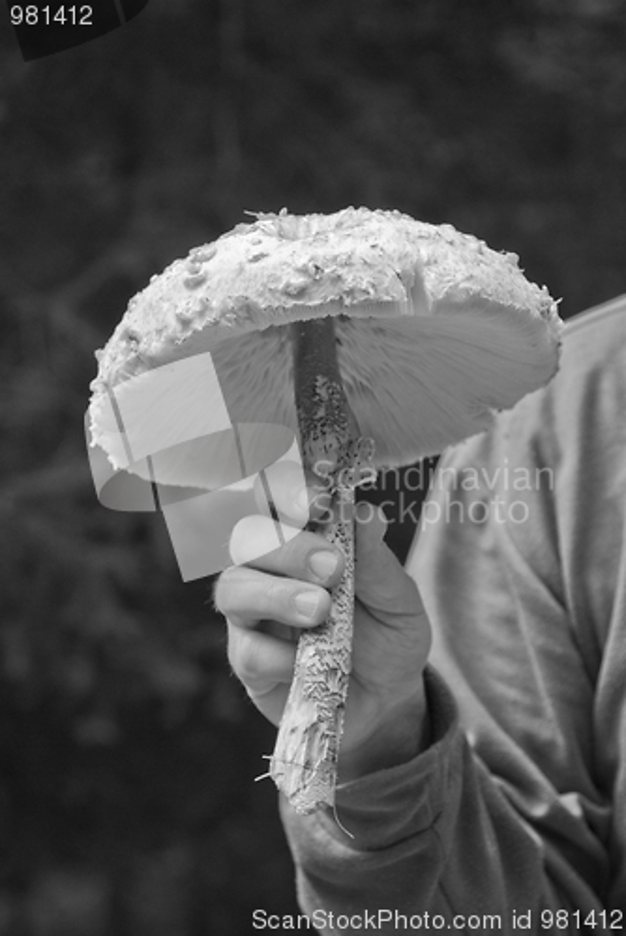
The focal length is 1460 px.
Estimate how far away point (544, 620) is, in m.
0.90
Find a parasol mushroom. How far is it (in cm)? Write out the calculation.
Pixel: (338, 382)
Endpoints: (276, 781), (360, 208)
Span in the image = sqrt((360 - 276)**2 + (781 - 208)**2) = 579 px
Physical span ~ 26.0 cm
Depth = focal length * physical span / span in the image = 1460 * 26.0 / 579 = 65.6 cm
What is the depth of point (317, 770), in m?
0.64
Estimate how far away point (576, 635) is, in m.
0.90
